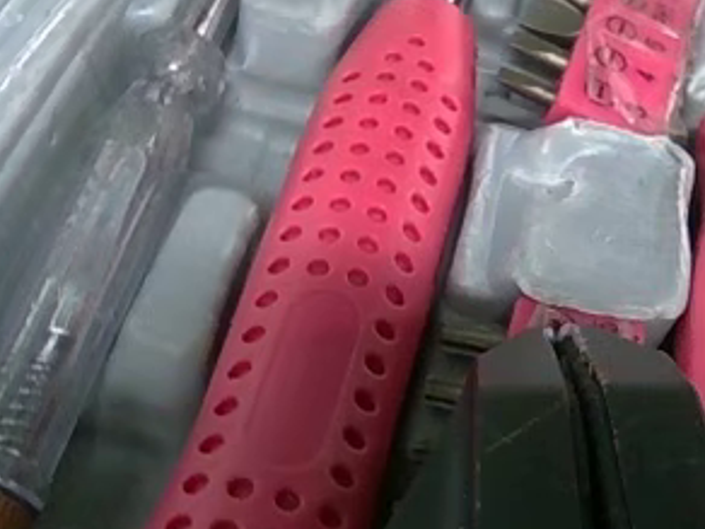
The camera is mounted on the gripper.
Q: Which has the lower depth value, pixel (315, 358) or pixel (44, 35)?
(A) pixel (44, 35)
(B) pixel (315, 358)
A: B
Q: Which has the lower depth value, pixel (78, 187) or pixel (305, 436)?
(A) pixel (78, 187)
(B) pixel (305, 436)
A: B
Q: Which has the lower depth value, pixel (368, 399) or pixel (452, 56)?
(A) pixel (452, 56)
(B) pixel (368, 399)
A: B
